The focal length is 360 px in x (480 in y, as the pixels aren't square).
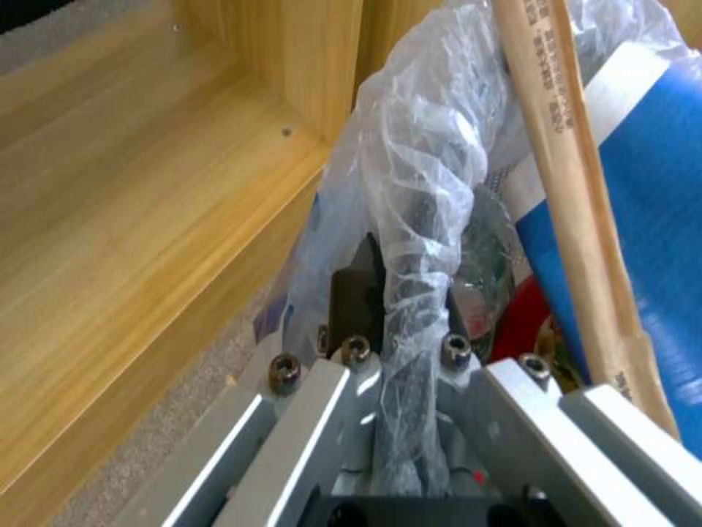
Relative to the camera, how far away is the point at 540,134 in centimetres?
10.4

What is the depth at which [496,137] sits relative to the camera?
0.13m

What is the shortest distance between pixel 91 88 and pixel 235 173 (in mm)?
237

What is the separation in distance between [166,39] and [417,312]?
0.61 meters

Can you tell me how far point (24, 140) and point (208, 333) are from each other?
29.4cm

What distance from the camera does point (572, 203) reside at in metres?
0.10

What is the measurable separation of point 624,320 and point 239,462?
0.357 ft

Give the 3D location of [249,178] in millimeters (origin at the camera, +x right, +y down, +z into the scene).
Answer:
(-128, -85, 458)

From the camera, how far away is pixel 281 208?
1.462ft

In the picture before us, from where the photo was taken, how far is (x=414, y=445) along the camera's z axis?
0.316 ft

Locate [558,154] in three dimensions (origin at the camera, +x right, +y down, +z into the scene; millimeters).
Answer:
(60, -24, 102)

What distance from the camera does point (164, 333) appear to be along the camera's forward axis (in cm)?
37.0

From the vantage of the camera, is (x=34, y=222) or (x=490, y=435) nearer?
(x=490, y=435)

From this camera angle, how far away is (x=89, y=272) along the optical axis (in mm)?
381

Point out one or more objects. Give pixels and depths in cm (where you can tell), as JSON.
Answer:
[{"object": "bunched bag", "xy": [424, 168], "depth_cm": 11.3}, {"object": "cup", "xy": [644, 190]}, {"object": "wooden stick", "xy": [570, 182], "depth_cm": 10.2}]

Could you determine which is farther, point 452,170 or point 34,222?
point 34,222

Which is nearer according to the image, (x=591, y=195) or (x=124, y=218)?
(x=591, y=195)

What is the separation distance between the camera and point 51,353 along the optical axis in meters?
0.34
